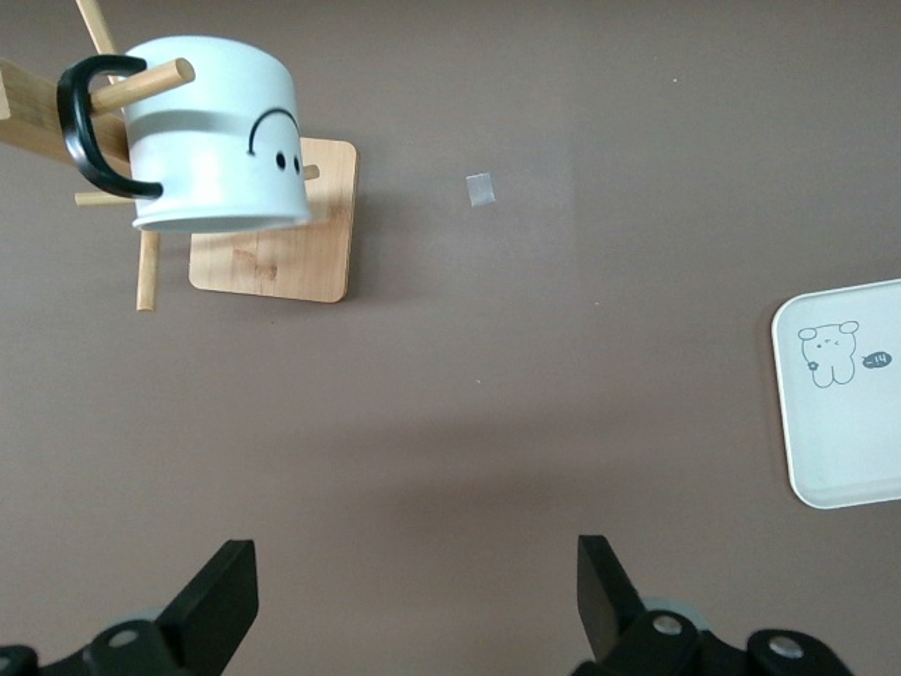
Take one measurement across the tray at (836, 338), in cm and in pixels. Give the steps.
Actual size ≈ 22.1 cm
Edge pixels: (836, 290), (836, 507)
Apparent size = 507 - 290 = 217 px
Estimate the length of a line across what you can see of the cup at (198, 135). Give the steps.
Actual size ≈ 10.5 cm
Edge pixels: (71, 152), (297, 122)
Apparent size = √((297 - 71)² + (152 - 122)²) = 228 px
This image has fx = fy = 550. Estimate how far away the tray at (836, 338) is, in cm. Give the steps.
Depth = focal length · actual size / apparent size = 550 · 22.1 / 217 = 56.0 cm
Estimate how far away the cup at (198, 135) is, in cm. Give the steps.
Depth = focal length · actual size / apparent size = 550 · 10.5 / 228 = 25.3 cm
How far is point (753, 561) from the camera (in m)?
0.563
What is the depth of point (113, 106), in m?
0.239
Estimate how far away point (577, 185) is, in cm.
54.1
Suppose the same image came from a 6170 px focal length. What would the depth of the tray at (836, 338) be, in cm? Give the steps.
Depth = focal length · actual size / apparent size = 6170 · 22.1 / 217 = 628.4 cm
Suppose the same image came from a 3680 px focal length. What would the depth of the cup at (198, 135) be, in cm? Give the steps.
Depth = focal length · actual size / apparent size = 3680 · 10.5 / 228 = 169.5 cm
